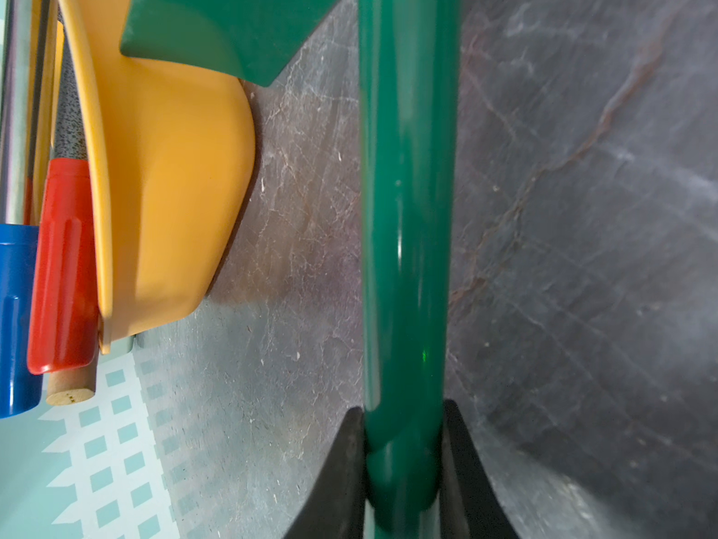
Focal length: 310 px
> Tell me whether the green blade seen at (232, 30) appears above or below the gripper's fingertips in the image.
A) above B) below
A
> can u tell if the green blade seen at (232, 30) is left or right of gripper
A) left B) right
A
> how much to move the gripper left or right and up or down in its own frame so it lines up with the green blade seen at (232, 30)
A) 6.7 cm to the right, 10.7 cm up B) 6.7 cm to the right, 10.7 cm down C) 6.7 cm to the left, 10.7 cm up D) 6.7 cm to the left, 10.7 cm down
C
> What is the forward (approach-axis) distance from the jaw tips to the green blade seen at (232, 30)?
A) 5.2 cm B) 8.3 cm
B
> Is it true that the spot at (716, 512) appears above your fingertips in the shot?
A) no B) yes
A
